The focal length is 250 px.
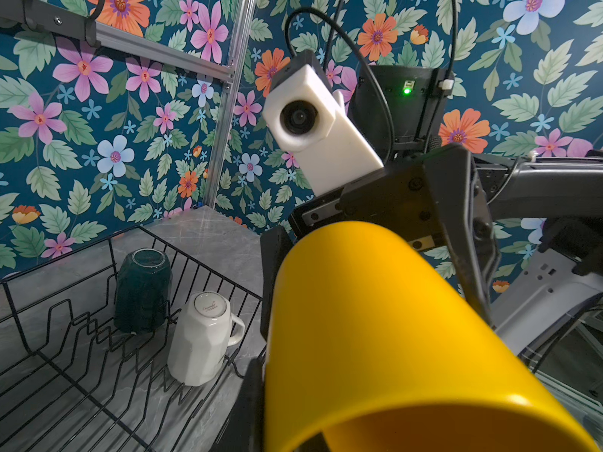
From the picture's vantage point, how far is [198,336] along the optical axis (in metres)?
0.32

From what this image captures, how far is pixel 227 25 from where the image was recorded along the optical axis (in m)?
0.65

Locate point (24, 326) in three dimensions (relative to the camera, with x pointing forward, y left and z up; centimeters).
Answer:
(34.4, 42.4, -14.4)

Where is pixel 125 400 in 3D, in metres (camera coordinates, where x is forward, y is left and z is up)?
(0.327, 0.245, -0.228)

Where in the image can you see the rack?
(47,268)

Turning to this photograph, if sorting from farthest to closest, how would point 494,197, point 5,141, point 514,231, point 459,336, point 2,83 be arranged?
point 514,231
point 5,141
point 2,83
point 494,197
point 459,336

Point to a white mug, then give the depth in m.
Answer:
(202, 339), 0.324 m

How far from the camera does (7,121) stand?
343 mm

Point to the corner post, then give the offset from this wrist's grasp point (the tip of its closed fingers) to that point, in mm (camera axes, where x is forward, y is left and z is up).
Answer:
(225, 128), offset (712, 242, 349)

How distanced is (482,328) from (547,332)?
0.41m

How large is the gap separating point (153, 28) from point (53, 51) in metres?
0.18

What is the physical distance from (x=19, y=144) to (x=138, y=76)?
244mm

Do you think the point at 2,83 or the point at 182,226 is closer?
the point at 2,83

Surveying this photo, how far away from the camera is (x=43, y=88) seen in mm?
368

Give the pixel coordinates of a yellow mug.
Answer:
(397, 372)

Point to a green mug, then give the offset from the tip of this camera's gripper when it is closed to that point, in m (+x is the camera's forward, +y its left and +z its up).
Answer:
(142,288), offset (0.262, 0.230, -0.037)

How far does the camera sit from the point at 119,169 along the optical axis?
0.54 meters

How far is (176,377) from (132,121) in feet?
1.63

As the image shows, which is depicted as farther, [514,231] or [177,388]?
[514,231]

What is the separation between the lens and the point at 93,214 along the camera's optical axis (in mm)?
529

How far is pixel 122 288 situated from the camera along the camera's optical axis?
1.152 feet

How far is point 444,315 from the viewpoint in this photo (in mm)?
68
